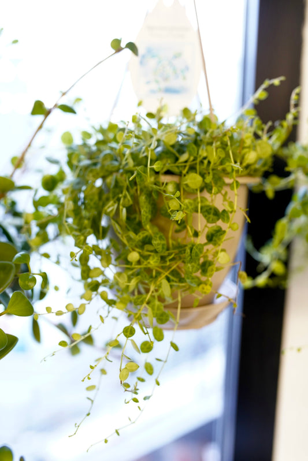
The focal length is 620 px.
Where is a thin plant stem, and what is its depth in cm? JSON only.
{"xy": [52, 109], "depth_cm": 49.3}
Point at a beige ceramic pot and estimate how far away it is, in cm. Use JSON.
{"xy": [218, 278], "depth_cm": 50.6}
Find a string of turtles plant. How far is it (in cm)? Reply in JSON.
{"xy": [130, 226], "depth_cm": 46.5}
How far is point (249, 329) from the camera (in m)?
0.724
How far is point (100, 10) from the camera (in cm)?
62.8
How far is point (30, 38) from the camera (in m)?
0.605
